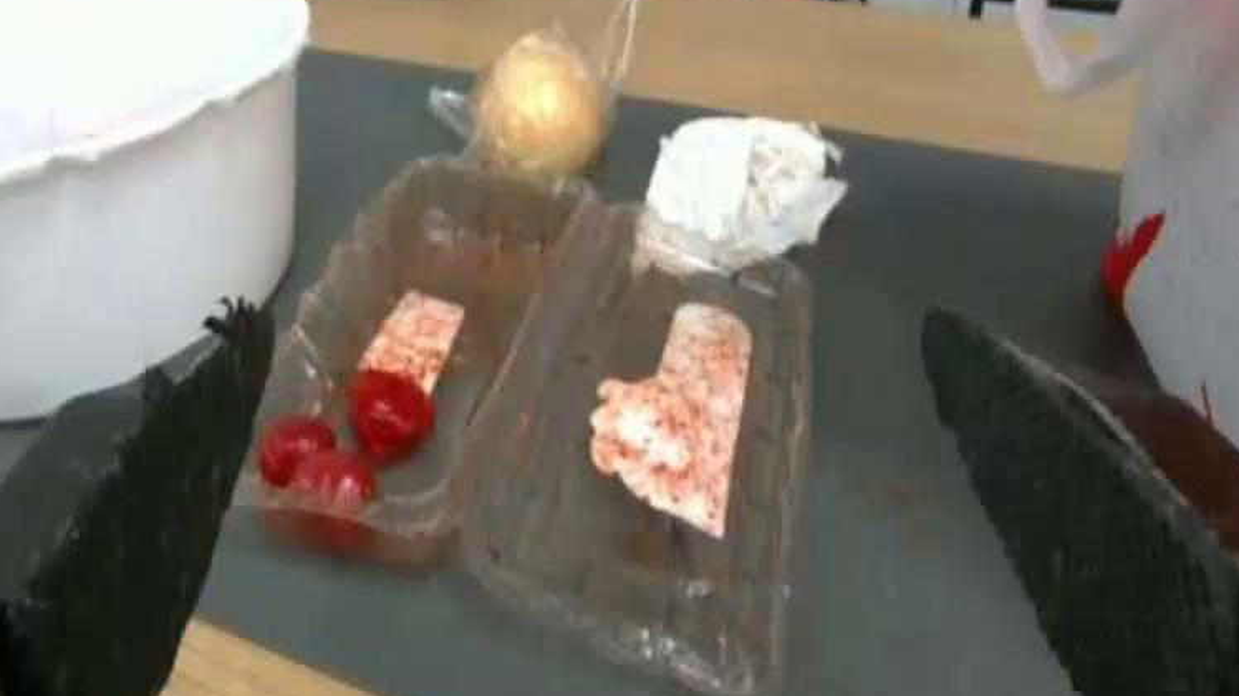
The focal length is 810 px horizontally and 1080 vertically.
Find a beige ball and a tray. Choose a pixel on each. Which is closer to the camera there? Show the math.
Beige ball: pixel (540, 106), depth ≈ 45.5 cm
Tray: pixel (673, 600), depth ≈ 27.4 cm
Comparison: 27.4 < 45.5
Answer: tray
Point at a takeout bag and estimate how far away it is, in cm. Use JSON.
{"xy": [1219, 264], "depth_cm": 24.4}
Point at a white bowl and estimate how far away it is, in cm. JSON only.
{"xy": [43, 261], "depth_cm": 30.1}
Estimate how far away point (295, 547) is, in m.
0.293
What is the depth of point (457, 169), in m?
0.431
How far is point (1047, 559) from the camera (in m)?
0.098
